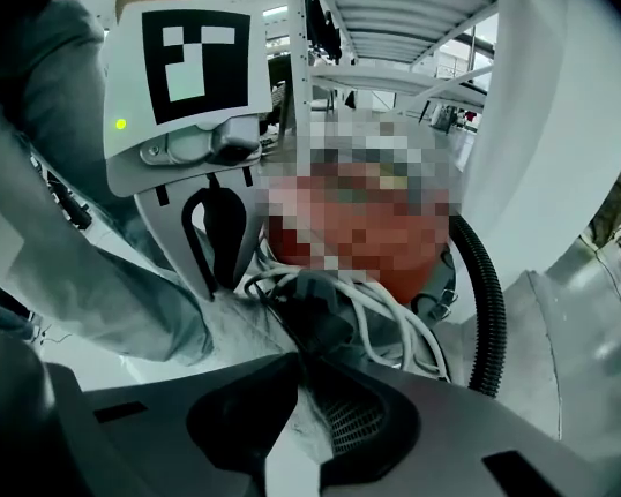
[INFO] range pixel <316, 333> to pixel <244, 377> (inches): 2.9
[INFO] real distance pixel <388, 247> to pixel <331, 341> (inches): 3.4
[INFO] straight-line distance pixel <263, 193> to pixel <226, 125> (inches): 2.8
